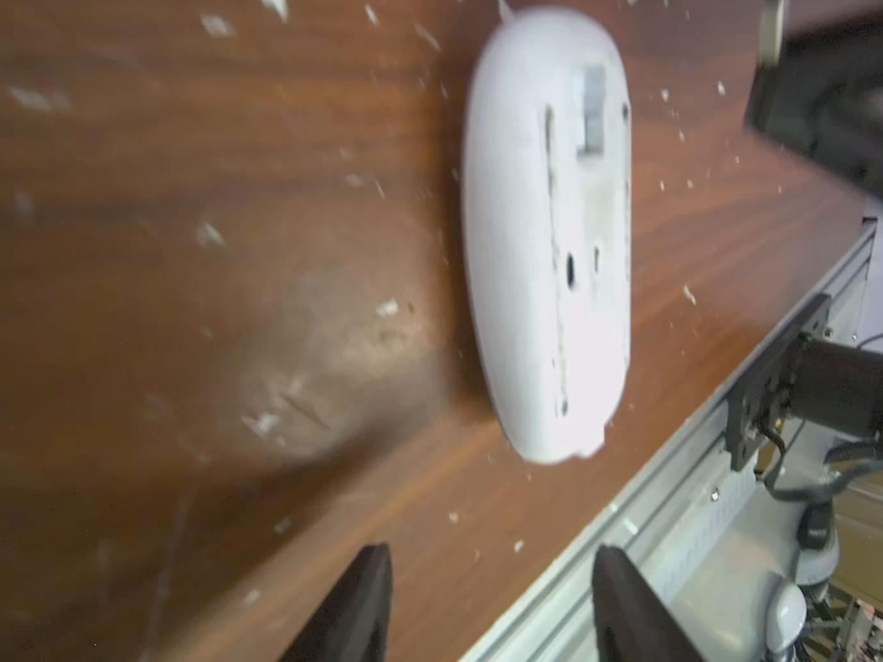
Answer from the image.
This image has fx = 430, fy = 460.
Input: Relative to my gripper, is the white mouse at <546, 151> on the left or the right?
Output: right
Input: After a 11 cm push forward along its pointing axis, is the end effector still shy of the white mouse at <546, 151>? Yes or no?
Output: no
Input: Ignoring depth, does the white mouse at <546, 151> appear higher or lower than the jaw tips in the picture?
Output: higher
